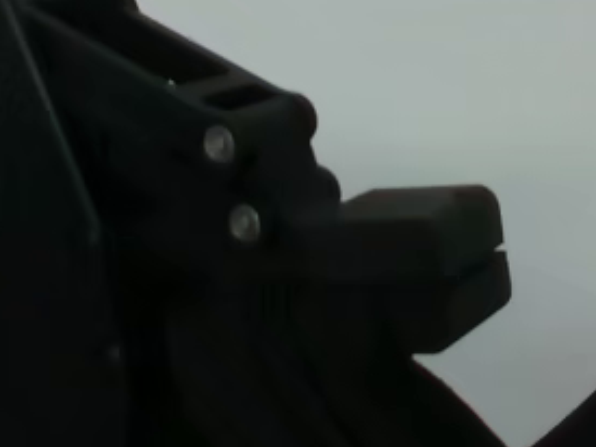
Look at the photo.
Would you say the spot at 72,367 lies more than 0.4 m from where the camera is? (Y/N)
N
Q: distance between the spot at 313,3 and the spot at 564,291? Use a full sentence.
Measured point to point, the spot at 313,3 and the spot at 564,291 are 0.170 m apart.
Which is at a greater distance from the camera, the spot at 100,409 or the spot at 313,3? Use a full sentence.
Checking the spot at 100,409 against the spot at 313,3, the farther from the camera turns out to be the spot at 313,3.
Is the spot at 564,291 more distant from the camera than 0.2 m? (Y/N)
Y
